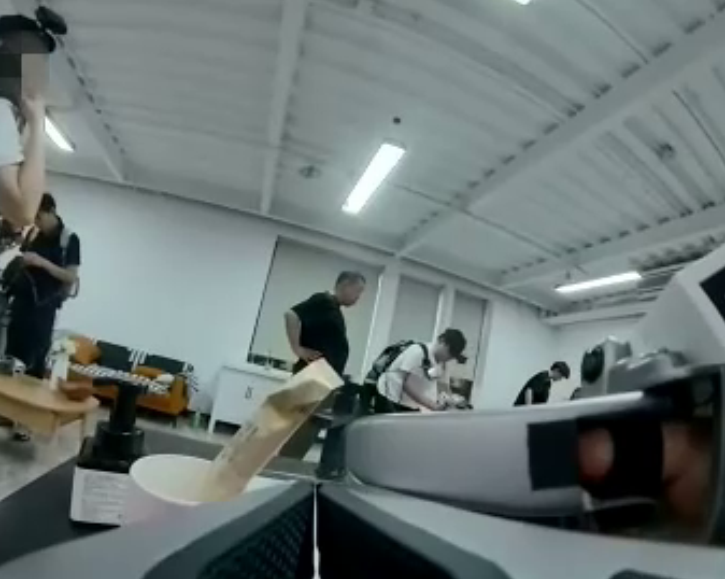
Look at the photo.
Check whether the spot at x=521, y=379 lies at a greater depth than the spot at x=250, y=356. (Y/N)
=> Y
What's the camera depth reading for the spot at x=175, y=235? Round it.
=> 3.7 m
How far is the spot at x=87, y=364 away from the spot at x=181, y=235? Round it.
=> 1.9 m
Depth reading at the spot at x=175, y=171? Round it.
=> 3.5 m
Please report the distance between the lens and the spot at x=414, y=149. Round it.
=> 2.8 m
Judging from the image, how far is the spot at x=175, y=235 from the spot at x=175, y=171? Round it.
=> 0.8 m
I'd like the distance from the camera to the spot at x=87, y=364. Round it.
=> 2.7 m
From the spot at x=250, y=356, how far is the spot at x=414, y=149? Round it.
=> 3.0 m
